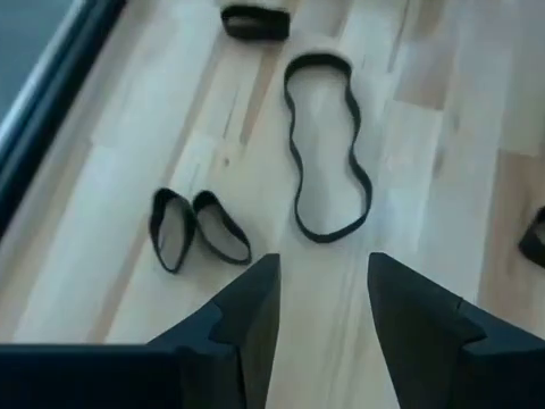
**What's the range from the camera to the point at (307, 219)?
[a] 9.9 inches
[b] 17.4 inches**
a

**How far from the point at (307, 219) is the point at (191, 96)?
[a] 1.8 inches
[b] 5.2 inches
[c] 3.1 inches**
b

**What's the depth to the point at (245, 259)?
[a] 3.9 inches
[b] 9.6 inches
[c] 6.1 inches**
b

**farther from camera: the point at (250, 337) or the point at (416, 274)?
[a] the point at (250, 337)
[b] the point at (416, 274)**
b

